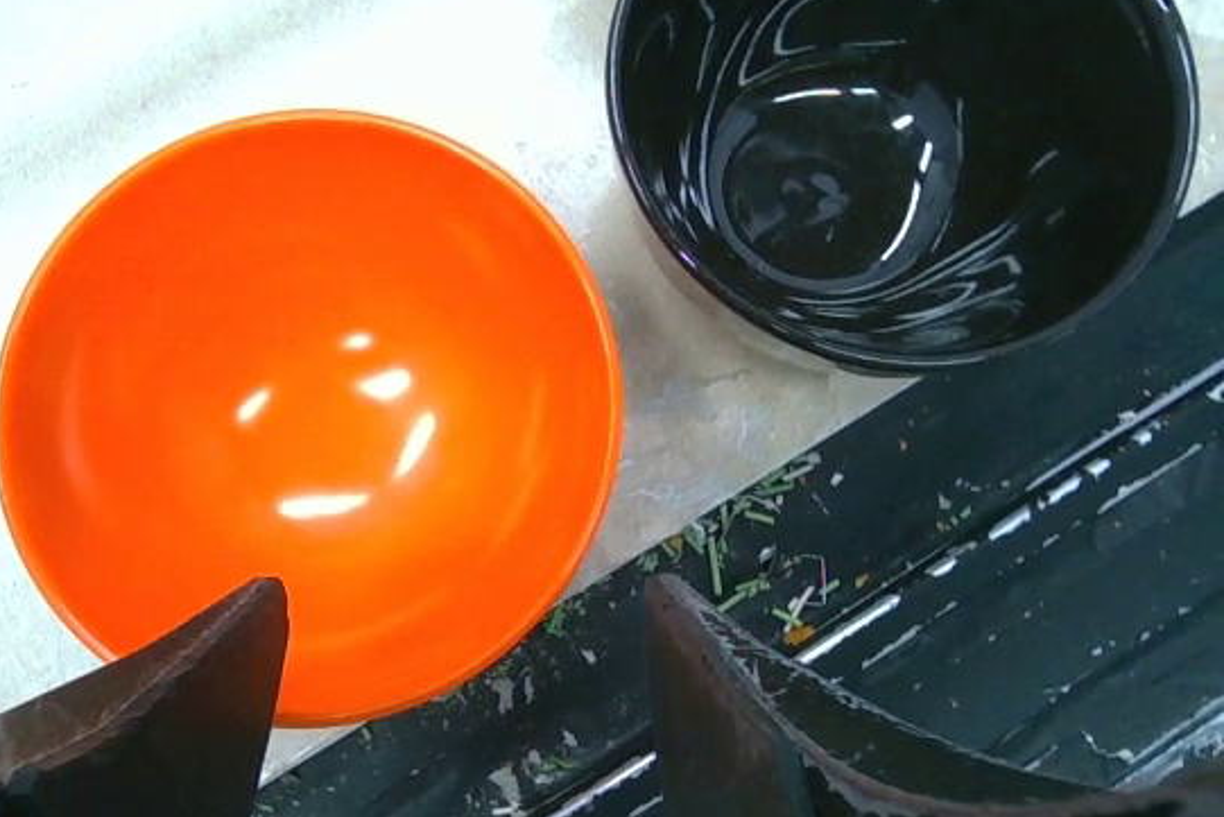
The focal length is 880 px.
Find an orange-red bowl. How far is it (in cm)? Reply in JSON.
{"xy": [311, 356], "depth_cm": 18.9}
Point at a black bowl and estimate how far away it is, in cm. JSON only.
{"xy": [903, 118], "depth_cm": 20.8}
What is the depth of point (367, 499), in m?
0.19
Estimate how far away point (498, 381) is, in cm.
18.0
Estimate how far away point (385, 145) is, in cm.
16.7
